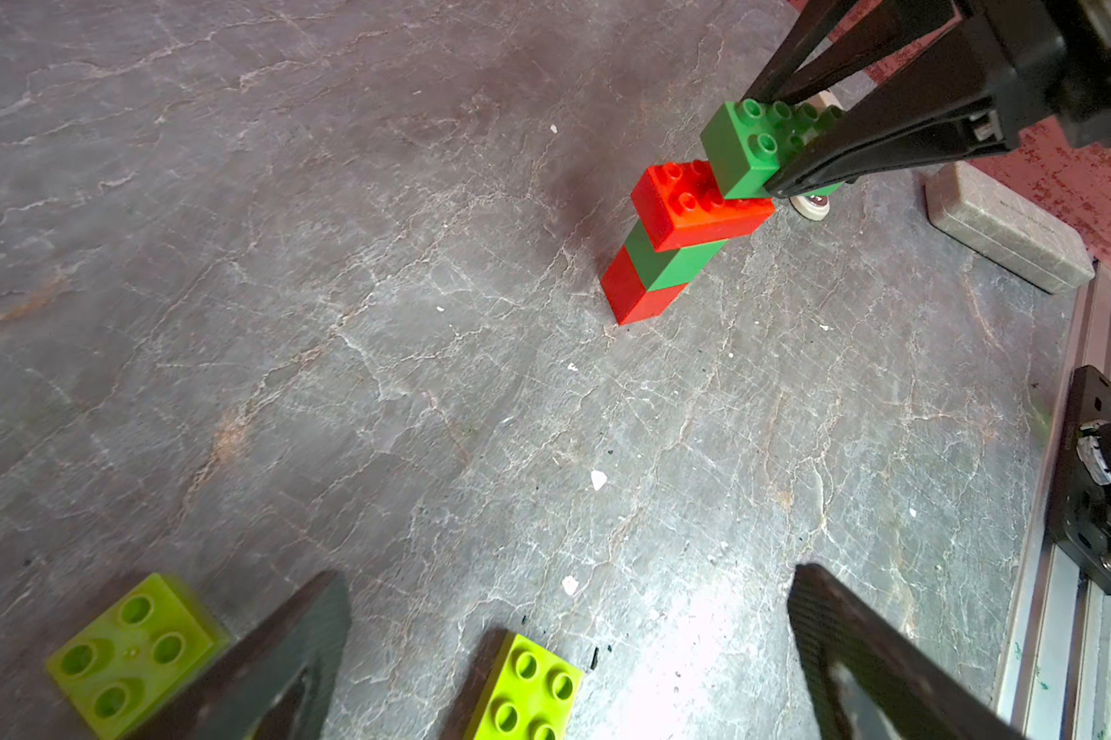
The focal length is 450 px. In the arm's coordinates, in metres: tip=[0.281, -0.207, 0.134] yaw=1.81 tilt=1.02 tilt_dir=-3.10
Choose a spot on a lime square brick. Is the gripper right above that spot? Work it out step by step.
Lime square brick: at (132, 647)
Spot straight below the gripper: (487, 599)
Error right in the picture ~ -0.115 m
Error up in the picture ~ -0.013 m
Picture right, in the arm's axes = (cos(yaw), sin(yaw)) = (cos(1.81), sin(1.81)) = (-0.237, 0.972)
Picture up, in the arm's axes = (-sin(yaw), cos(yaw)) = (-0.972, -0.237)
Move = error right * picture right + error up * picture up = -0.115 * (-0.237, 0.972) + (-0.013) * (-0.972, -0.237) = (0.040, -0.109) m
Target = tip + move = (0.281, -0.207) + (0.040, -0.109) = (0.321, -0.316) m
Length of the move = sqrt(0.040**2 + (-0.109)**2) = 0.116 m
Lined up (within 0.02 m)? 0.116 >= 0.02, so no
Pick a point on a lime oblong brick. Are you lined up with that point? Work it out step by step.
Lime oblong brick: at (529, 691)
Spot straight below the gripper: (487, 599)
Error right in the picture ~ 0.015 m
Error up in the picture ~ -0.030 m
Picture right, in the arm's axes = (cos(yaw), sin(yaw)) = (cos(1.81), sin(1.81)) = (-0.237, 0.972)
Picture up, in the arm's axes = (-sin(yaw), cos(yaw)) = (-0.972, -0.237)
Move = error right * picture right + error up * picture up = 0.015 * (-0.237, 0.972) + (-0.030) * (-0.972, -0.237) = (0.026, 0.022) m
Target = tip + move = (0.281, -0.207) + (0.026, 0.022) = (0.307, -0.185) m
Length of the move = sqrt(0.026**2 + 0.022**2) = 0.034 m
Lined up (within 0.02 m)? 0.034 >= 0.02, so no
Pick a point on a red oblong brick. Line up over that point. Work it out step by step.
Red oblong brick: at (694, 210)
Spot straight below the gripper: (487, 599)
Error right in the picture ~ 0.065 m
Error up in the picture ~ 0.139 m
Picture right, in the arm's axes = (cos(yaw), sin(yaw)) = (cos(1.81), sin(1.81)) = (-0.237, 0.972)
Picture up, in the arm's axes = (-sin(yaw), cos(yaw)) = (-0.972, -0.237)
Move = error right * picture right + error up * picture up = 0.065 * (-0.237, 0.972) + 0.139 * (-0.972, -0.237) = (-0.151, 0.030) m
Target = tip + move = (0.281, -0.207) + (-0.151, 0.030) = (0.130, -0.177) m
Length of the move = sqrt((-0.151)**2 + 0.030**2) = 0.154 m
Lined up already (within 0.02 m)? 0.154 >= 0.02, so no
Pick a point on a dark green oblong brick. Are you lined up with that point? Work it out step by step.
Dark green oblong brick: at (744, 143)
Spot straight below the gripper: (487, 599)
Error right in the picture ~ 0.071 m
Error up in the picture ~ 0.147 m
Picture right, in the arm's axes = (cos(yaw), sin(yaw)) = (cos(1.81), sin(1.81)) = (-0.237, 0.972)
Picture up, in the arm's axes = (-sin(yaw), cos(yaw)) = (-0.972, -0.237)
Move = error right * picture right + error up * picture up = 0.071 * (-0.237, 0.972) + 0.147 * (-0.972, -0.237) = (-0.160, 0.034) m
Target = tip + move = (0.281, -0.207) + (-0.160, 0.034) = (0.121, -0.173) m
Length of the move = sqrt((-0.160)**2 + 0.034**2) = 0.164 m
Lined up (within 0.02 m)? 0.164 >= 0.02, so no
